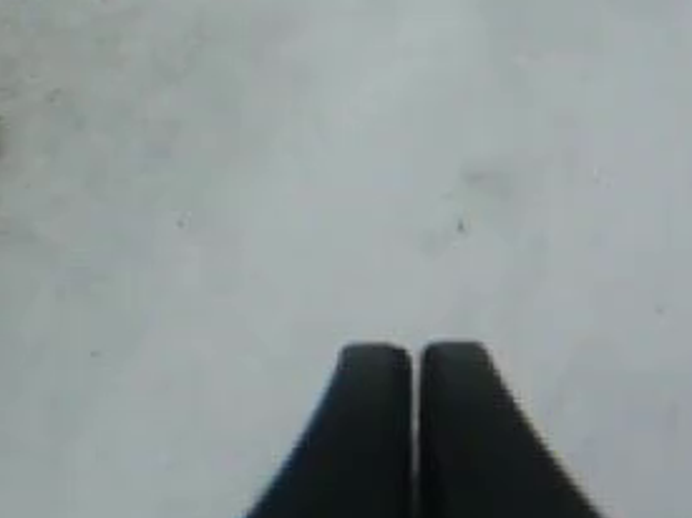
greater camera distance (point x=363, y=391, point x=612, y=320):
point x=612, y=320
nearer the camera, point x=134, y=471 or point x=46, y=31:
point x=134, y=471
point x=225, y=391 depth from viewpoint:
10 in
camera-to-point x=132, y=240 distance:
11 in
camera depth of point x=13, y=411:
10 in
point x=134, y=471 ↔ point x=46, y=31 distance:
5 in
